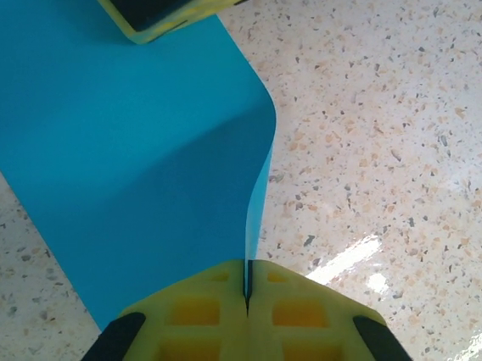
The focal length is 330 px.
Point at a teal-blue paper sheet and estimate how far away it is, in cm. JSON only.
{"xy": [131, 148], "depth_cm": 12.1}
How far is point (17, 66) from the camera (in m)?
0.12
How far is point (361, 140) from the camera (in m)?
0.14
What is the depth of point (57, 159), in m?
0.12
